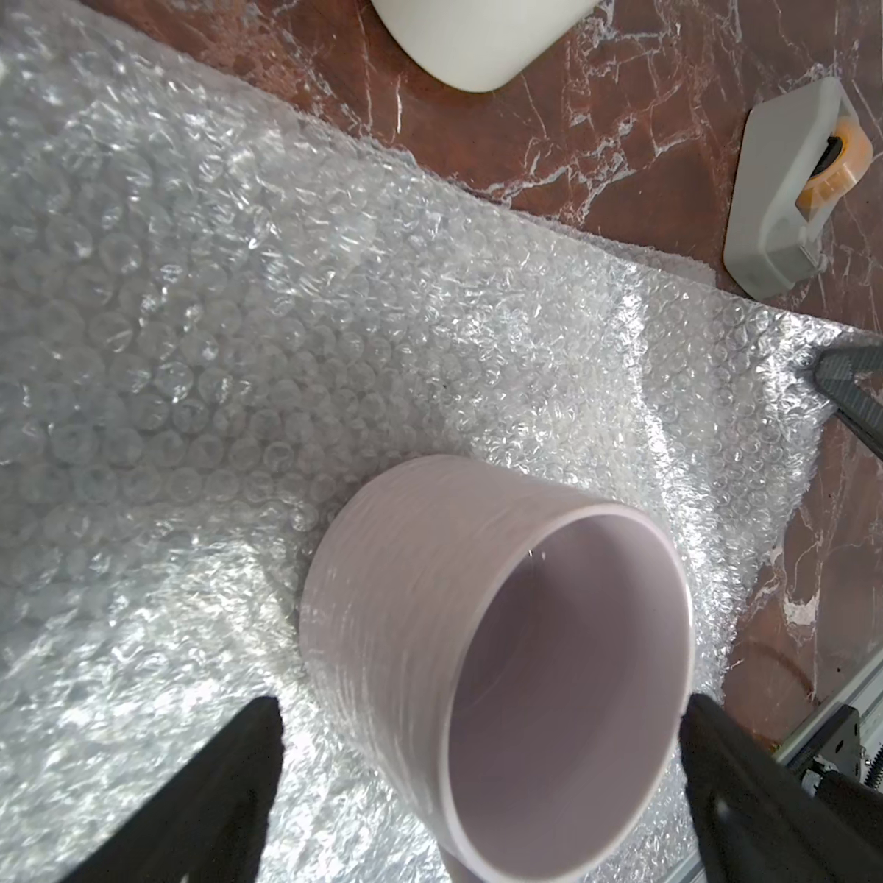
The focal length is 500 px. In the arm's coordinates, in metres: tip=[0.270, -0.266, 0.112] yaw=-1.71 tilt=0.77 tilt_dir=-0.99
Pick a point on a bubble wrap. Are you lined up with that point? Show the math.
Bubble wrap: pixel (136, 310)
Where the gripper would land if it went straight down: (449, 695)
Offset right in the picture ≈ -0.053 m
Offset up in the picture ≈ 0.087 m
Picture right, in the arm's axes = (cos(yaw), sin(yaw)) = (cos(-1.71), sin(-1.71)) = (-0.139, -0.990)
Picture up, in the arm's axes = (-sin(yaw), cos(yaw)) = (0.990, -0.139)
Move = offset right × picture right + offset up × picture up = -0.053 × (-0.139, -0.990) + 0.087 × (0.990, -0.139) = (0.093, 0.040) m
Goal = tip + move = (0.270, -0.266) + (0.093, 0.040) = (0.363, -0.226) m
Distance to move = √(0.093² + 0.040²) = 0.101 m
Lined up (within 0.02 m)? 0.101 ≥ 0.02, so no
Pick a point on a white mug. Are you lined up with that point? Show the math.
White mug: pixel (470, 41)
Where the gripper would land if it went straight down: (449, 695)
Offset right in the picture ≈ 0.045 m
Offset up in the picture ≈ 0.183 m
Picture right, in the arm's axes = (cos(yaw), sin(yaw)) = (cos(-1.71), sin(-1.71)) = (-0.139, -0.990)
Picture up, in the arm's axes = (-sin(yaw), cos(yaw)) = (0.990, -0.139)
Move = offset right × picture right + offset up × picture up = 0.045 × (-0.139, -0.990) + 0.183 × (0.990, -0.139) = (0.175, -0.070) m
Goal = tip + move = (0.270, -0.266) + (0.175, -0.070) = (0.445, -0.336) m
Distance to move = √(0.175² + (-0.070)²) = 0.188 m
Lined up (within 0.02 m)? 0.188 ≥ 0.02, so no
